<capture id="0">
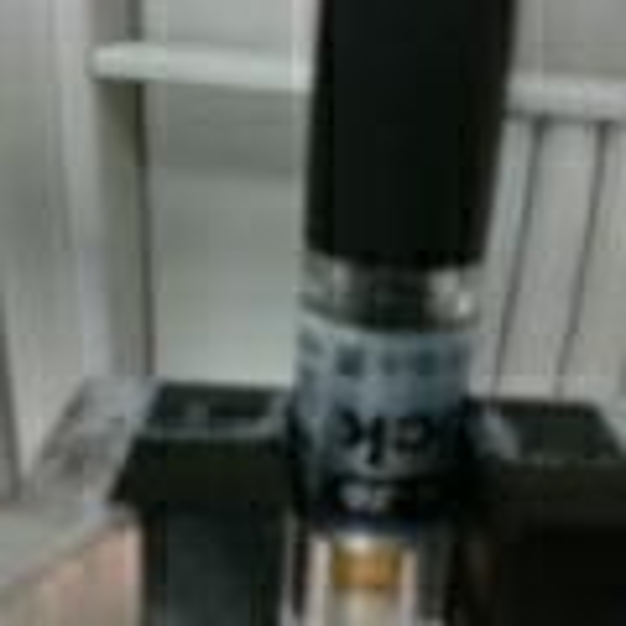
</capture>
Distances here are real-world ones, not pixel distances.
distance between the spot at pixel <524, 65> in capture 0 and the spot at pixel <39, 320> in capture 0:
10.1 centimetres
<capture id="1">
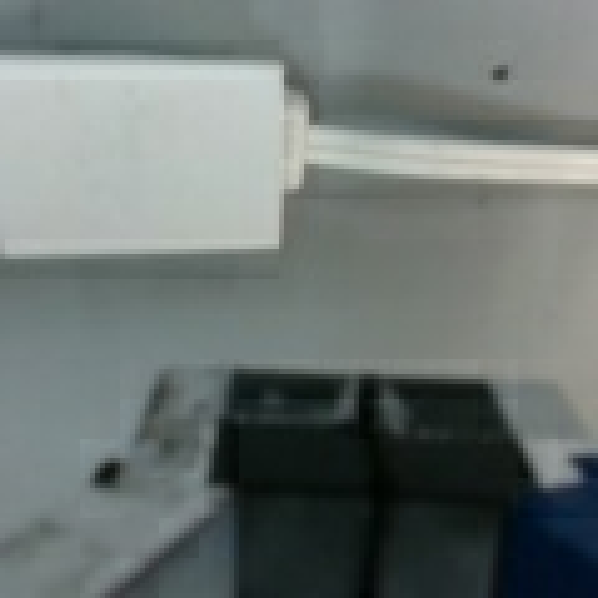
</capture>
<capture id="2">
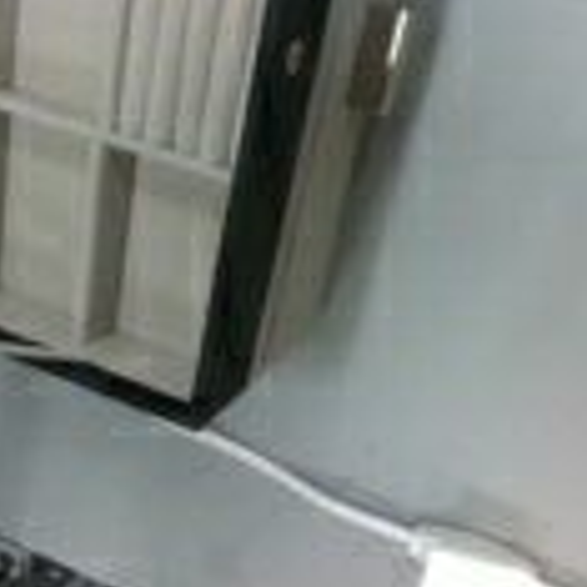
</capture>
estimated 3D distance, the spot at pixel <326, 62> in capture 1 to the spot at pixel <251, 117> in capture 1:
2.9 centimetres
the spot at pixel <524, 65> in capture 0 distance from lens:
12.6 centimetres
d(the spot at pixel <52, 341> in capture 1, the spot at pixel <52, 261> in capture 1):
1.9 centimetres
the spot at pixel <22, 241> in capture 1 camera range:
12.5 centimetres
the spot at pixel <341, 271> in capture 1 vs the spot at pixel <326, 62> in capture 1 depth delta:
2.3 centimetres
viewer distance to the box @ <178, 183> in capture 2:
27.1 centimetres
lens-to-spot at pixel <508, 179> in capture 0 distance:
12.1 centimetres
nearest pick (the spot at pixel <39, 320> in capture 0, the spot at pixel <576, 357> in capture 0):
The spot at pixel <576, 357> in capture 0
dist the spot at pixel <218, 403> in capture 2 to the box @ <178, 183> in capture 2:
7.9 centimetres
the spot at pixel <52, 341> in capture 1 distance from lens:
16.3 centimetres
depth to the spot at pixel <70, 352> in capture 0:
15.6 centimetres
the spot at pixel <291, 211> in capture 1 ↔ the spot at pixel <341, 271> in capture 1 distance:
1.7 centimetres
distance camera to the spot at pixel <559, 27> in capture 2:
28.6 centimetres
